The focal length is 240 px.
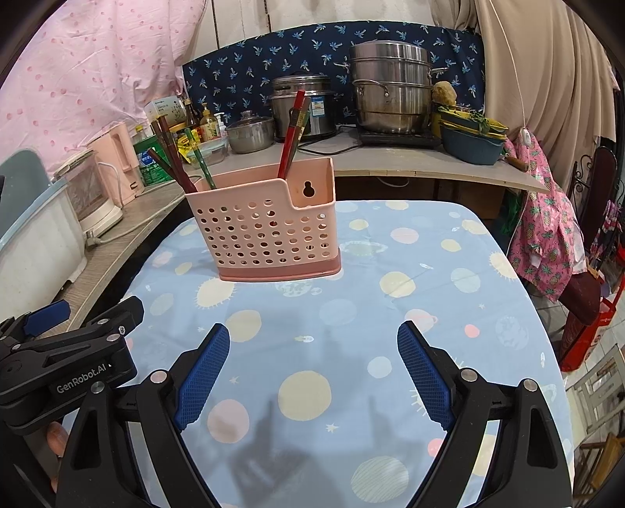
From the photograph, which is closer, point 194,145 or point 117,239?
point 194,145

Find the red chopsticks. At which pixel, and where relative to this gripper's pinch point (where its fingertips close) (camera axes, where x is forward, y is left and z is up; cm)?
(293, 129), offset (8.2, 2.1, 16.6)

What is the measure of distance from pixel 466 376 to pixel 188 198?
312 millimetres

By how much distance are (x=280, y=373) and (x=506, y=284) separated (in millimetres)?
325

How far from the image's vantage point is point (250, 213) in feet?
0.892

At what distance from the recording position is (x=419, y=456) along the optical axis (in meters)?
0.145

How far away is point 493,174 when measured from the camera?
0.520m

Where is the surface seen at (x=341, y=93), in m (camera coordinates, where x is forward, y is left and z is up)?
(0.892, -0.125, 0.762)

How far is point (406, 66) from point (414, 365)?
776mm

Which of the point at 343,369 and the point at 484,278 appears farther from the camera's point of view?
the point at 484,278

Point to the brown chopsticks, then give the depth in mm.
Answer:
(181,176), 249 mm

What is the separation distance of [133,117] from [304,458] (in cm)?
115.4

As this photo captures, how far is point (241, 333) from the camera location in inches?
10.75

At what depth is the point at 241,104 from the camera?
96.9 centimetres

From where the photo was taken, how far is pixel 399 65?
49.8cm

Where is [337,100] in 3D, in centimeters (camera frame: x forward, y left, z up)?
(92.3, -10.7, 74.0)

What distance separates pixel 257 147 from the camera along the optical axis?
785 millimetres

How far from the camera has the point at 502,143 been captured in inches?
19.59

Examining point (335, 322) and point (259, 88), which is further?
point (259, 88)
